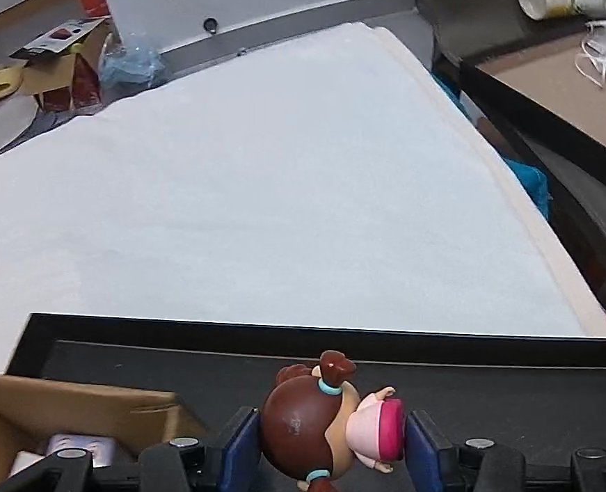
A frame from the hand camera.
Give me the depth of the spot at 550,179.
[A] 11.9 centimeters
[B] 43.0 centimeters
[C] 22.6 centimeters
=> B
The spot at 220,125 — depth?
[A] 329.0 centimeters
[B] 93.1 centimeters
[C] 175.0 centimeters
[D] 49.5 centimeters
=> D
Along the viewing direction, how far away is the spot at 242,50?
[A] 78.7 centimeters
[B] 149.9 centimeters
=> B
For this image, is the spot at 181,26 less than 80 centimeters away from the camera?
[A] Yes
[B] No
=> B
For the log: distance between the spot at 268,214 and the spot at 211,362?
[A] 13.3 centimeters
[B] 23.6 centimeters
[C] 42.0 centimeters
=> A
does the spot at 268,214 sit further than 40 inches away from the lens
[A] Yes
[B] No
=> B
